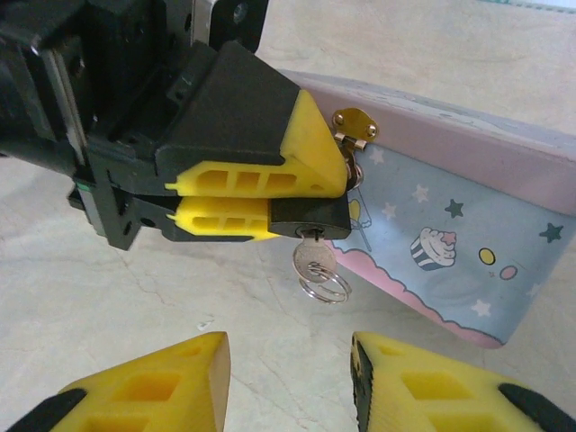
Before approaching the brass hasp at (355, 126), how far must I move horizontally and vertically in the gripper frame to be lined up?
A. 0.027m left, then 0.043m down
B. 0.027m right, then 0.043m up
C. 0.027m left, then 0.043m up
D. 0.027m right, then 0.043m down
B

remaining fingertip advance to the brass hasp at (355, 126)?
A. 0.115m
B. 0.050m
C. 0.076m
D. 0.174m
C

